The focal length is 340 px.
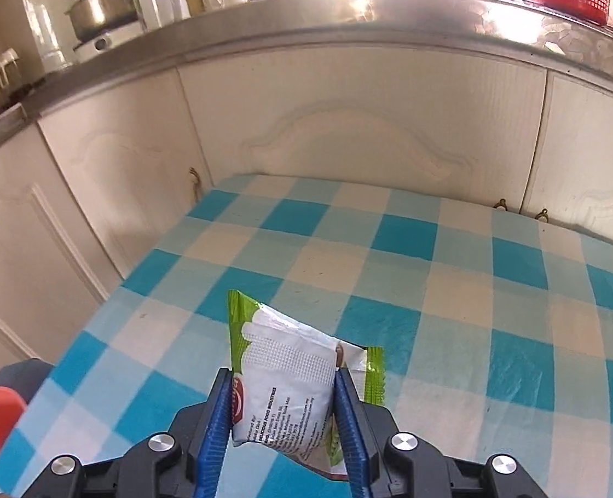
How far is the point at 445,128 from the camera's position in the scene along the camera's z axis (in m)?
0.30

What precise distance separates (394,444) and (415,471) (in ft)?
0.04

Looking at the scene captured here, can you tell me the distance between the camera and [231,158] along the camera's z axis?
42.6 centimetres

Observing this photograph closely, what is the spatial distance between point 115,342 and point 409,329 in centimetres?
23.2

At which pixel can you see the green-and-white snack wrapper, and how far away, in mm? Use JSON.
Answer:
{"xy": [286, 392], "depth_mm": 104}

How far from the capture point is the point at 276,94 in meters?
0.35

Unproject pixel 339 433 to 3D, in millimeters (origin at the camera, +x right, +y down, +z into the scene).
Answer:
(12, 64, 105)

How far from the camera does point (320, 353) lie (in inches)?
4.54

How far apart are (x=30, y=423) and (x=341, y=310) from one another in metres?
0.28

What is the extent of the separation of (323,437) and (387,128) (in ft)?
1.00

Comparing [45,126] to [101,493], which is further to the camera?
[45,126]

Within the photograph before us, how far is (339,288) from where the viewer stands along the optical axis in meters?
0.26

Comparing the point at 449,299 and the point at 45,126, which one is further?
the point at 45,126

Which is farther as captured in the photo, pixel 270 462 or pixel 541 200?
pixel 541 200

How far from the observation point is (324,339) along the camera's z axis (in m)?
0.12

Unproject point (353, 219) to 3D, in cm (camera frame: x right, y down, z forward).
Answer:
(4.6, -2.9, 32.8)

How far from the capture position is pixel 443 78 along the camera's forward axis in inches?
10.67

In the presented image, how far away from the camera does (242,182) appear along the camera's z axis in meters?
0.41
